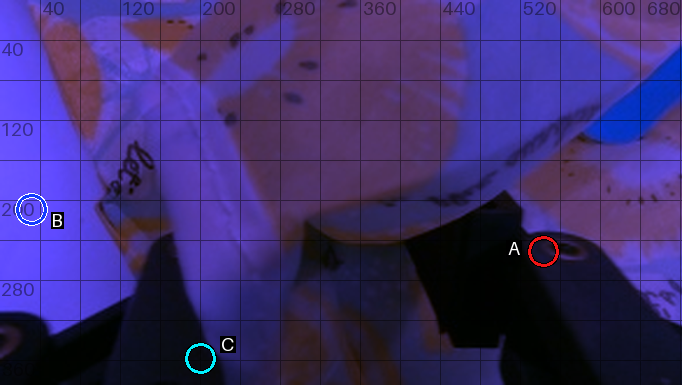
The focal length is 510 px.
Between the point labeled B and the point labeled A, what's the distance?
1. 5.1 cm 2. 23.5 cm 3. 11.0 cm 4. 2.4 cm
3
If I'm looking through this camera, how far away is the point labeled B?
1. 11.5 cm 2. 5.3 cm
1
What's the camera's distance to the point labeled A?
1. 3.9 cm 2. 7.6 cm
2
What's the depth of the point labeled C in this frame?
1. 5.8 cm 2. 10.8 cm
1
